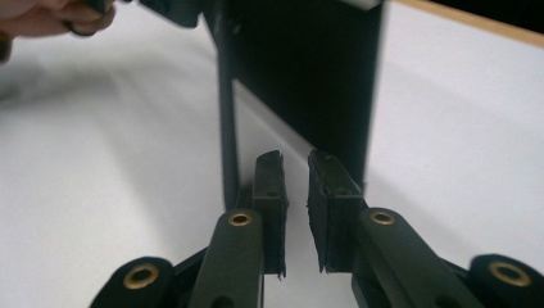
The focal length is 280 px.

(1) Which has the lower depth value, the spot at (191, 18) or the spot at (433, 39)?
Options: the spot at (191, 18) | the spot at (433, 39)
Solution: the spot at (191, 18)
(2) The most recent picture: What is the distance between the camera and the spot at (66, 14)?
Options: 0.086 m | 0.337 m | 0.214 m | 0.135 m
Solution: 0.214 m
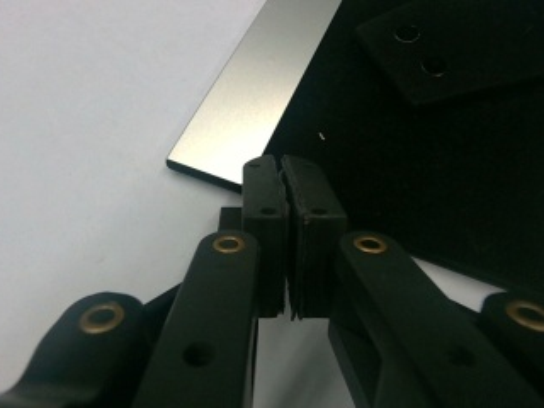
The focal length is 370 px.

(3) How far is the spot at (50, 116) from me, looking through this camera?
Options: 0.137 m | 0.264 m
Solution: 0.137 m
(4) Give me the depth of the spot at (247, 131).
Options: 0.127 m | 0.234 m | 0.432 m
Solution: 0.127 m
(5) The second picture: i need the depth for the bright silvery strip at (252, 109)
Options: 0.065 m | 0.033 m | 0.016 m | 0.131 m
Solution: 0.131 m
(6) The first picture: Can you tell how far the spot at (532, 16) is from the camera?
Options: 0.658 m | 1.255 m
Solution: 1.255 m
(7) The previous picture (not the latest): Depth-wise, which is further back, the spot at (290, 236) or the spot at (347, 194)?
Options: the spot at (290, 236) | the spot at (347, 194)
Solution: the spot at (290, 236)
